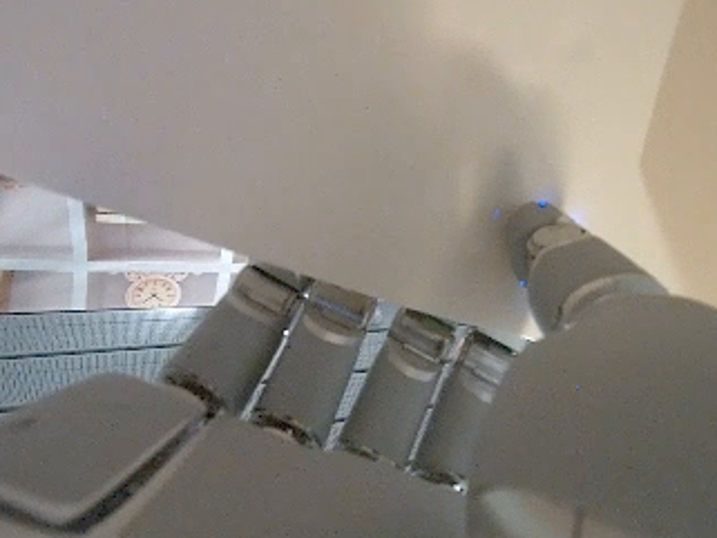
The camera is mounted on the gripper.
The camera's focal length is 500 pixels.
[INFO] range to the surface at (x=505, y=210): 0.134 meters.
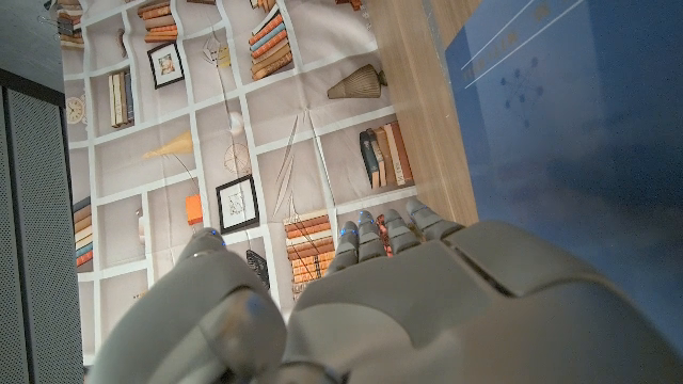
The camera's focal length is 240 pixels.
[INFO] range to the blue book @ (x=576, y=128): 0.103 meters.
